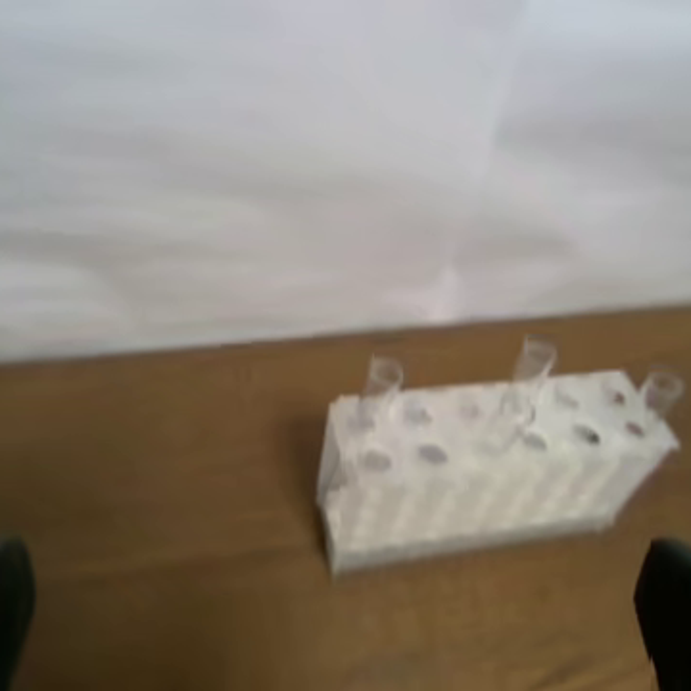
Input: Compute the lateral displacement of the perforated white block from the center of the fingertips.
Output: 55 millimeters to the right
